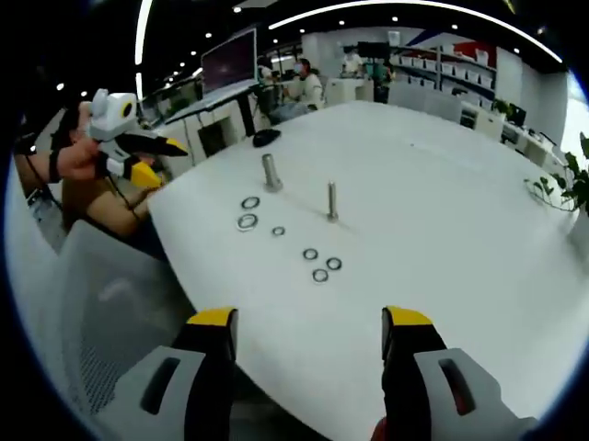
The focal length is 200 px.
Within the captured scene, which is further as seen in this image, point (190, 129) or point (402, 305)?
point (190, 129)

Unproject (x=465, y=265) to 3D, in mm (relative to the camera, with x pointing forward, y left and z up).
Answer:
(187, -218, -56)

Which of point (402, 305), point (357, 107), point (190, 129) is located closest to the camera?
point (402, 305)

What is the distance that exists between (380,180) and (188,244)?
371 millimetres

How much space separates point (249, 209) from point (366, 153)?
307 millimetres

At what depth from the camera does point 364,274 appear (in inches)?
8.42

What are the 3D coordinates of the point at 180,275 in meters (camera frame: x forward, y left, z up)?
(0.248, 0.184, -0.079)

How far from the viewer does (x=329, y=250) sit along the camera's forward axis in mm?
248

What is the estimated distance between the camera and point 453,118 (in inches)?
26.12

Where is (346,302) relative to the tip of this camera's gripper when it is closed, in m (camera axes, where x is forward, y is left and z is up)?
(0.067, -0.044, -0.023)

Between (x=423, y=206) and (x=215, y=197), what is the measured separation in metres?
0.407

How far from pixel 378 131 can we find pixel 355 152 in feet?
0.682

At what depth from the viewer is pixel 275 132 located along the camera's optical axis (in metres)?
0.609

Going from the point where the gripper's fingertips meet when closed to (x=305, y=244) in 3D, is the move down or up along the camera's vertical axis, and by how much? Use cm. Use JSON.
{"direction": "up", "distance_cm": 3.3}

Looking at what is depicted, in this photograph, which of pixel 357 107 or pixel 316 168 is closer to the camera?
pixel 316 168

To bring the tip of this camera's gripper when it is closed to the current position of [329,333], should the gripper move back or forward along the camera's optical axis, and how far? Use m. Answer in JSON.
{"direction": "forward", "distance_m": 0.046}

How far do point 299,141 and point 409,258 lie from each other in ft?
1.537

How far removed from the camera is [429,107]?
28.45 inches

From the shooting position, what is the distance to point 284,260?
0.246 m

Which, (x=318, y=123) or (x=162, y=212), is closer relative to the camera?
(x=162, y=212)

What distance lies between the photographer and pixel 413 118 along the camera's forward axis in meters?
0.681

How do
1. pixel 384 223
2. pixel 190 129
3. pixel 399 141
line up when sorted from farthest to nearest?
pixel 190 129 → pixel 399 141 → pixel 384 223

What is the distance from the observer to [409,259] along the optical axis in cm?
21.5

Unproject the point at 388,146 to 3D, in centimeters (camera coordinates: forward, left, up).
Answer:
(46.1, -23.6, 20.9)

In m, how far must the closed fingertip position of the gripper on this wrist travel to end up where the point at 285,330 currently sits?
0.075

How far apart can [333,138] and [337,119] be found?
245 millimetres

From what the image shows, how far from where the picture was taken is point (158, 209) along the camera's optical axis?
41.3 cm
